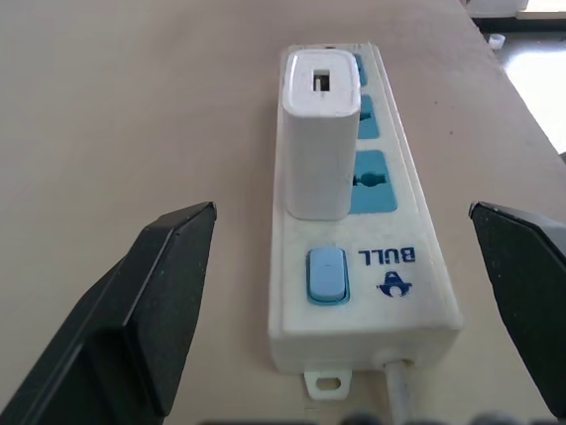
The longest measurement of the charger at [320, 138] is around 2 in.
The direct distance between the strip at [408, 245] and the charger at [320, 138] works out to 2 in.
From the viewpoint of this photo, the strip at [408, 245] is 5 in away.
